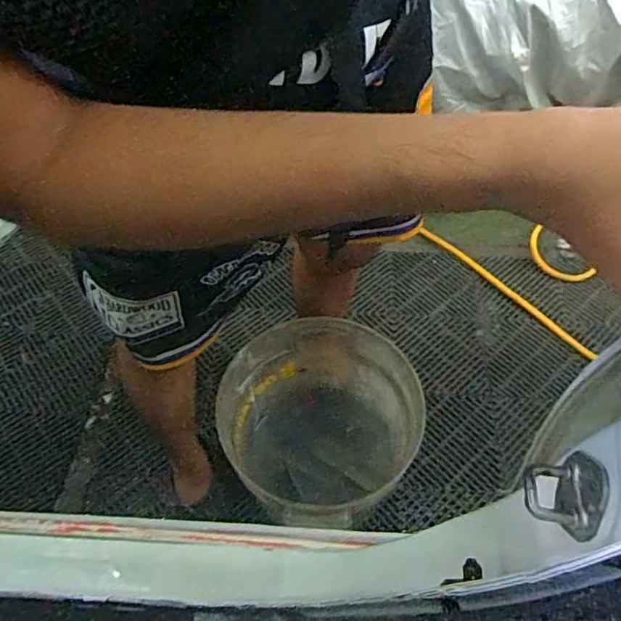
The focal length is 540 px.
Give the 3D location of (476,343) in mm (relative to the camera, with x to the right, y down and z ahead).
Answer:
(369, 73, 1190)

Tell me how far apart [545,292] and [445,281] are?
9.13 inches

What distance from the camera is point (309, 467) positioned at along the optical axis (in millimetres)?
974

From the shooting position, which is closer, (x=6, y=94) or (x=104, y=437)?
(x=6, y=94)

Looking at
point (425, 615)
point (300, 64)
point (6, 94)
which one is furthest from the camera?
point (300, 64)

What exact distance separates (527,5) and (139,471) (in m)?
1.379

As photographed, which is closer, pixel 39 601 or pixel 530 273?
pixel 39 601

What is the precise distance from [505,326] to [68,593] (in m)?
0.980

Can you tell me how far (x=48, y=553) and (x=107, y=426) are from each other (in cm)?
42.4

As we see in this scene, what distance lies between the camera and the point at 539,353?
1.162 metres

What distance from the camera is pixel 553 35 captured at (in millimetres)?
1324

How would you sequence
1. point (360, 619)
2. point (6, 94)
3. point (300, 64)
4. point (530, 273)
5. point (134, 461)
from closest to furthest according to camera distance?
point (6, 94) → point (300, 64) → point (360, 619) → point (134, 461) → point (530, 273)

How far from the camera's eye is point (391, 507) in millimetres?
967

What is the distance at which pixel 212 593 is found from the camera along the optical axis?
618 millimetres

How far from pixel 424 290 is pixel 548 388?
0.347 metres

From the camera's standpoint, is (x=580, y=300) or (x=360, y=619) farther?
(x=580, y=300)

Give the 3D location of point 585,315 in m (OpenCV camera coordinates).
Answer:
(0.620, 0.012, 1.207)

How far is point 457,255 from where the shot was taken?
4.326 ft

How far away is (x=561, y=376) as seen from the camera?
3.658 feet

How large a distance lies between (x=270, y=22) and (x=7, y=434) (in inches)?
39.70

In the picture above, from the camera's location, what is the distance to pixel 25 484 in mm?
986

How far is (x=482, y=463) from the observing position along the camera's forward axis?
1025 mm

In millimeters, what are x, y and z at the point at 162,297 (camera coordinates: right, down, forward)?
(-148, -13, 534)
